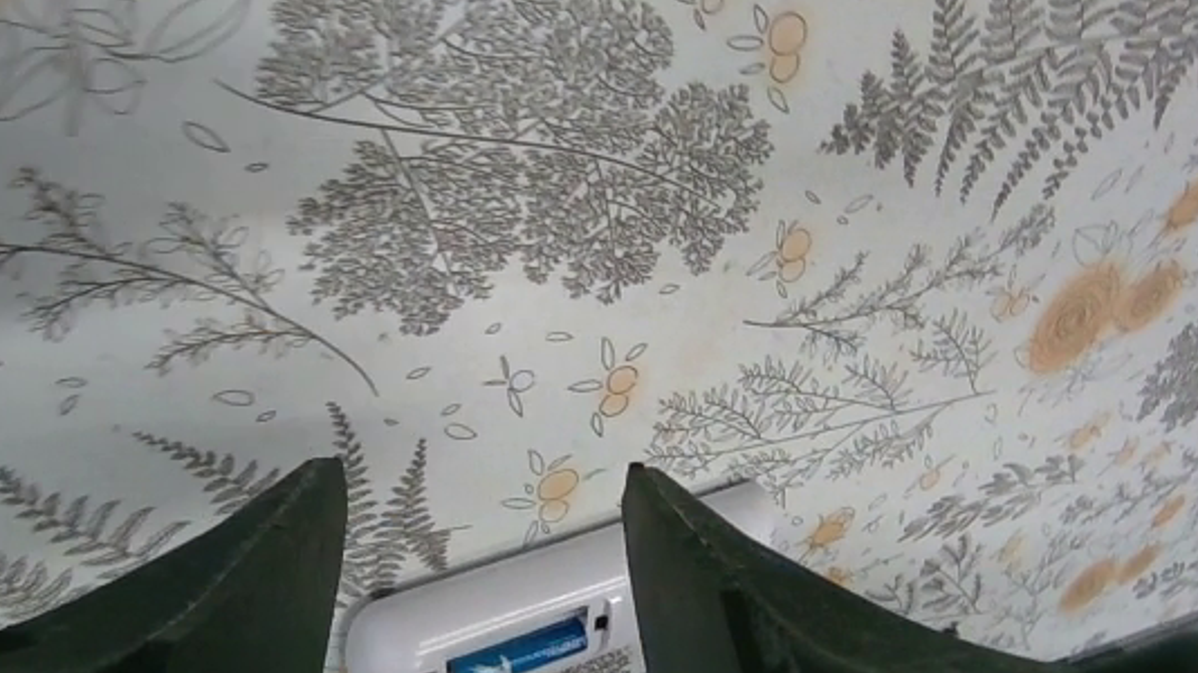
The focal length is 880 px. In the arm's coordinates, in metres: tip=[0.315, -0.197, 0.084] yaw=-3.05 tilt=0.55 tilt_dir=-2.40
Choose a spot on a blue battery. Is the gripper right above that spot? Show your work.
Blue battery: at (476, 671)
Going straight down, the gripper lands at: (360, 319)
Offset right in the image ≈ 0.020 m
Offset up in the image ≈ -0.112 m
Image right, in the arm's axes = (cos(yaw), sin(yaw)) = (cos(-3.05), sin(-3.05)) = (-0.996, -0.091)
Image up, in the arm's axes = (-sin(yaw), cos(yaw)) = (0.091, -0.996)
Move = offset right · image right + offset up · image up = 0.020 · (-0.996, -0.091) + (-0.112) · (0.091, -0.996) = (-0.030, 0.110) m
New position = tip + move = (0.315, -0.197) + (-0.030, 0.110) = (0.285, -0.087) m
Length of the move = √((-0.030)² + 0.110²) = 0.114 m
Lined up (within 0.02 m)? 0.114 ≥ 0.02, so no
